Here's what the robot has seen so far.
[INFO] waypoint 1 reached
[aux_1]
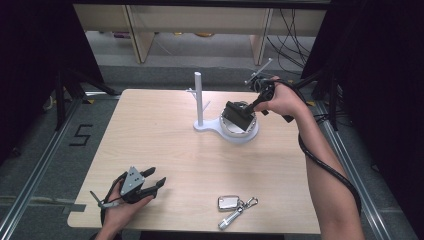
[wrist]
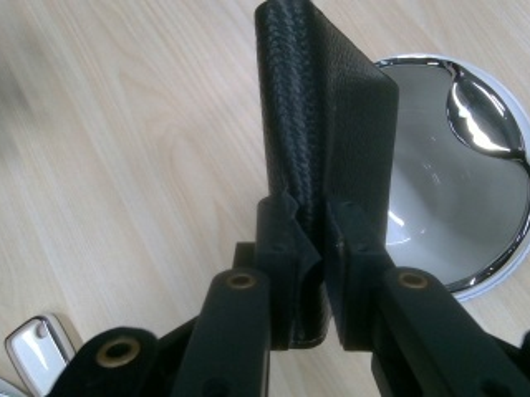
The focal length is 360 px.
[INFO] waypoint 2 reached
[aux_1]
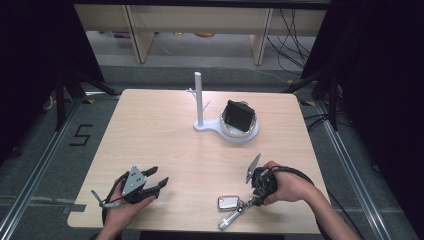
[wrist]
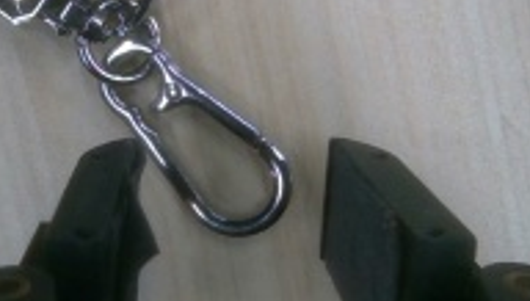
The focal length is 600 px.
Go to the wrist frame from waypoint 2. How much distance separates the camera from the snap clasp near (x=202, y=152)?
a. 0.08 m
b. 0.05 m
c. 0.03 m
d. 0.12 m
d.
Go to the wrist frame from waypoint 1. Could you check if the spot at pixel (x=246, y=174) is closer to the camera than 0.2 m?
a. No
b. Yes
a.
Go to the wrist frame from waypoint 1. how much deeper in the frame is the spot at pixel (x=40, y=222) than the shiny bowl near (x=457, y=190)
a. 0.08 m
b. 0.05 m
a.
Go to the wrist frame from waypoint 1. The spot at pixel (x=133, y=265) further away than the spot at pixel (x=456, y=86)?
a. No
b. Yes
b.
